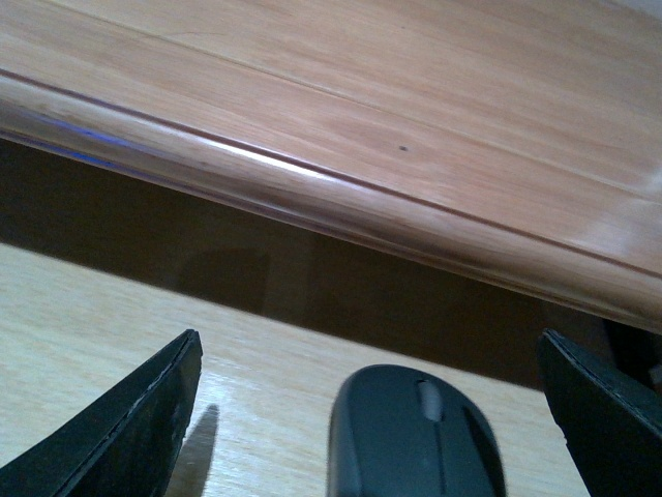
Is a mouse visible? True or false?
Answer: True.
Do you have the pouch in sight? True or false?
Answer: False.
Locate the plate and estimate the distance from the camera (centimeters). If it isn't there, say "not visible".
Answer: not visible
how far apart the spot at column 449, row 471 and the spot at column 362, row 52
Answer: Approx. 17.6 centimeters.
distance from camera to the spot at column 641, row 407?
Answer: Approx. 7.2 centimeters.
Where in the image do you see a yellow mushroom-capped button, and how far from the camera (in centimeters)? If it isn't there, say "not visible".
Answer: not visible
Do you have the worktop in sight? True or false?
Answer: True.
